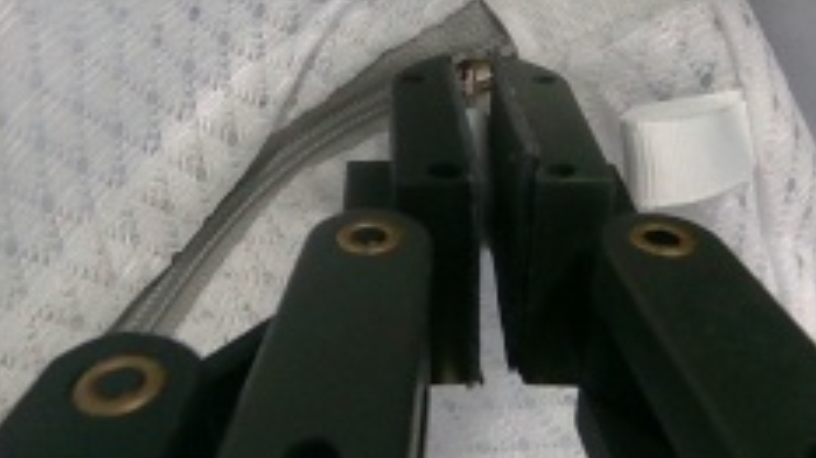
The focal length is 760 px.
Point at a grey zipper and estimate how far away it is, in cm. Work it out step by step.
Location: (341, 124)
Edges: (113, 324), (488, 14)
Span in the image = √((488 - 113)² + (324 - 14)²) = 487 px
Actual span ≈ 7.8 cm
Depth = focal length × actual span / span in the image = 760 × 7.8 / 487 = 12.2 cm
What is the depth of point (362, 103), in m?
0.131
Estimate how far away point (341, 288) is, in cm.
6.9
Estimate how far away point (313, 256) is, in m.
0.073
